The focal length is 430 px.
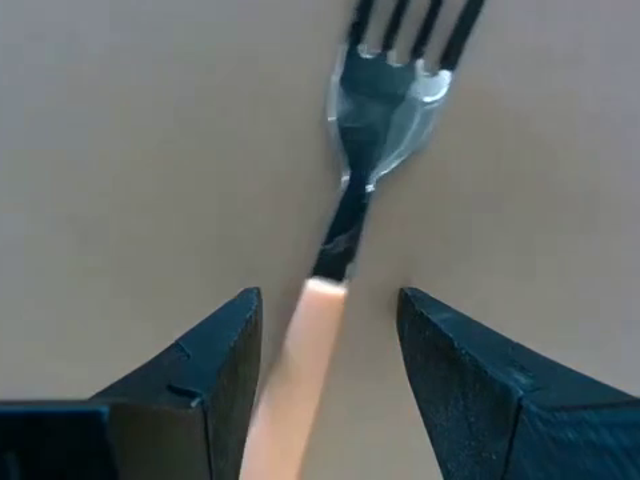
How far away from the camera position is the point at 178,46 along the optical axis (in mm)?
105

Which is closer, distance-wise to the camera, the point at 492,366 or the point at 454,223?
the point at 492,366

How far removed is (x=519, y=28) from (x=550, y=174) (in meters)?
0.036

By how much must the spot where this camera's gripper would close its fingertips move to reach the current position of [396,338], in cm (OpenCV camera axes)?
(1.8, 1.1, 2.2)

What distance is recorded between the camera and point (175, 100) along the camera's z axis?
11.0 centimetres

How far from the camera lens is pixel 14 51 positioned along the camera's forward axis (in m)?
0.107

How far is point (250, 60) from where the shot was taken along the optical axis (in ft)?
0.347

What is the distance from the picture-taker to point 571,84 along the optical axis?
10.5cm

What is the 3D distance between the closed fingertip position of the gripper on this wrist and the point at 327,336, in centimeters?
2.2

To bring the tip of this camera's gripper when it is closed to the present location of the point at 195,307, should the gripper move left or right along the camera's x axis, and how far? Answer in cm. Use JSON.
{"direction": "left", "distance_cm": 4.3}

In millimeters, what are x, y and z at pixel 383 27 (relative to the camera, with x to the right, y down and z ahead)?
(15, -49, 102)

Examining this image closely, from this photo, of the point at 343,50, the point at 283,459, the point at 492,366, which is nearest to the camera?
the point at 492,366

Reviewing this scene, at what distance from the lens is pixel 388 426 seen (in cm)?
14.4

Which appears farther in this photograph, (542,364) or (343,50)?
(343,50)

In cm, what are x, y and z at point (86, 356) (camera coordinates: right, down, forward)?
(-7.8, 3.9, 14.0)

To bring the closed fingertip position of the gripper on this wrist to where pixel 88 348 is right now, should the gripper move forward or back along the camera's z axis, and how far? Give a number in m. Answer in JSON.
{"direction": "forward", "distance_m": 0.030}

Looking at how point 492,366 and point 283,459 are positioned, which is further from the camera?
point 283,459

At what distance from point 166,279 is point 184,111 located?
5.0 cm

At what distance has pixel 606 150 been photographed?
11.0 centimetres

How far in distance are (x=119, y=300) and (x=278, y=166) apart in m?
0.066

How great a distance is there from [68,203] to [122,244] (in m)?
0.019

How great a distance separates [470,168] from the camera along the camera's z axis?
113 millimetres

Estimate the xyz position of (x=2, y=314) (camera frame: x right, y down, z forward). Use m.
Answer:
(-0.104, 0.024, 0.136)

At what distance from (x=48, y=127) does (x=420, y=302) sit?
4.21 inches

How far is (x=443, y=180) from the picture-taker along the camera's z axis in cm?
11.5

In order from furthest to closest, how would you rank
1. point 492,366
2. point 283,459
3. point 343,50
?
1. point 283,459
2. point 343,50
3. point 492,366

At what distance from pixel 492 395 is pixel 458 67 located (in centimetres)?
7.4
